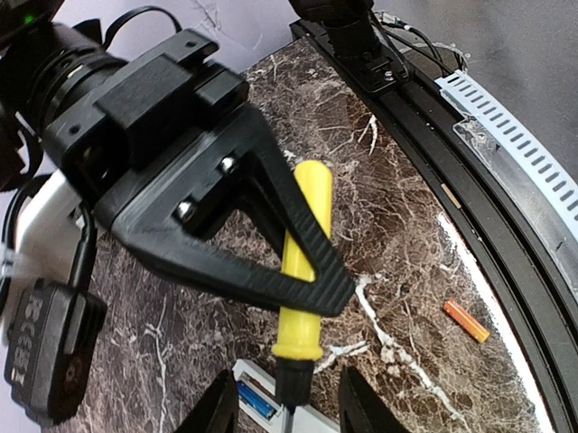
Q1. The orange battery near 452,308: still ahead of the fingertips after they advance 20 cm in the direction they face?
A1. No.

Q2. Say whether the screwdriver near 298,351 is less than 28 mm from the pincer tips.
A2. Yes.

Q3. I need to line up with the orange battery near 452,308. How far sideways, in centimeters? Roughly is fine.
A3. right by 12

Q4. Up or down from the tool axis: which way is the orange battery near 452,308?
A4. down

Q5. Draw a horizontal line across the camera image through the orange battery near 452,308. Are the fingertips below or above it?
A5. Below.

